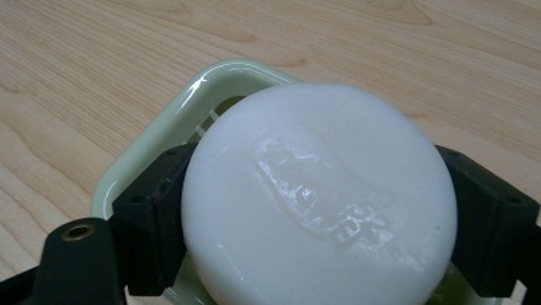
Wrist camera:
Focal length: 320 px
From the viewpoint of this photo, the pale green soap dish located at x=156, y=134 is 11.4 cm away.
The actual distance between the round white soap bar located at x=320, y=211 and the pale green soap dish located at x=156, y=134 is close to 7.2 cm.
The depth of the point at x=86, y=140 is 15.3 cm.
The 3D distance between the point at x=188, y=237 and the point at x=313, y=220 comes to 2.8 cm.
